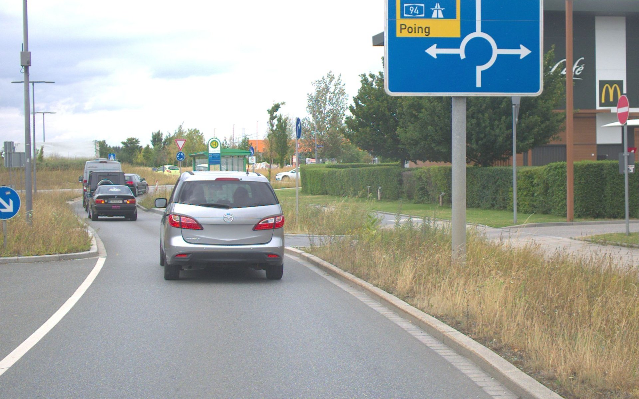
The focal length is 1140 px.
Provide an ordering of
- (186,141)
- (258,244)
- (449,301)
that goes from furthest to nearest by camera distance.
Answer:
(186,141) > (258,244) > (449,301)

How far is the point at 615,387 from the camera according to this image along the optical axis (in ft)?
24.4

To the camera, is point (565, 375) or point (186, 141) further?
point (186, 141)

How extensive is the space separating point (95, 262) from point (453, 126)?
64.7ft

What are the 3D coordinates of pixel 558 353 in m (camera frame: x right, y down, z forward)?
(1.82, 1.19, 8.63)

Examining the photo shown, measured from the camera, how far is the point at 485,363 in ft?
29.7

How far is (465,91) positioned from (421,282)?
4697 mm

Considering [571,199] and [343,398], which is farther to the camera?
[571,199]

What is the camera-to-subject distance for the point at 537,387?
25.9ft

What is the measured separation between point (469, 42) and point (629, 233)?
31.9 feet

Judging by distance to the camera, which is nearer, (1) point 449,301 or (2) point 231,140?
(1) point 449,301

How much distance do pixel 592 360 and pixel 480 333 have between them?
236 centimetres

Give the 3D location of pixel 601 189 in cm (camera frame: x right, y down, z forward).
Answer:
(757, -17, 3034)

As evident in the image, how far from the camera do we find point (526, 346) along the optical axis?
913 cm

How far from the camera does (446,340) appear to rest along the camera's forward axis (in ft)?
34.8

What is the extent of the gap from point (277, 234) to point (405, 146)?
1277 inches

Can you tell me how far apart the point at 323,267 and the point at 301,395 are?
1142cm

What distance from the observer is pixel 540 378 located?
8.23 m

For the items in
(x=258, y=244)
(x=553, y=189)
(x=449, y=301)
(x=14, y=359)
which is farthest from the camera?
(x=553, y=189)

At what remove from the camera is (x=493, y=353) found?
9295 millimetres

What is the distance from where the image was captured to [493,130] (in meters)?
37.3

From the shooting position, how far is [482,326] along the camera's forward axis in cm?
1080

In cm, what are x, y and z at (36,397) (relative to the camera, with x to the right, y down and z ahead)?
(-198, 142, 806)
